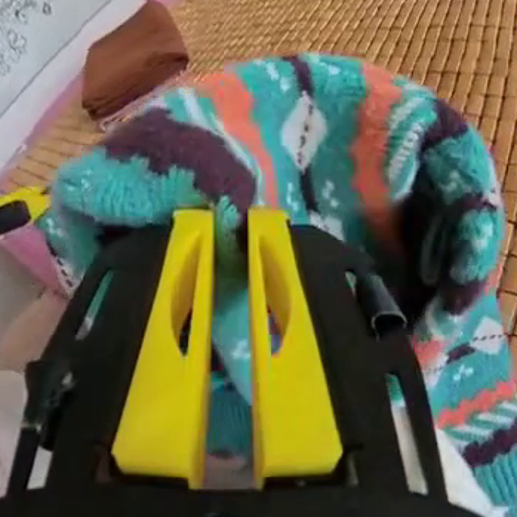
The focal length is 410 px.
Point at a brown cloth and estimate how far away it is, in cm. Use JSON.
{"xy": [132, 61], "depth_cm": 86.0}
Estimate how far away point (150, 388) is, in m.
0.069
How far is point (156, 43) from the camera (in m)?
0.863
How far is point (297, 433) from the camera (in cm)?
6.2
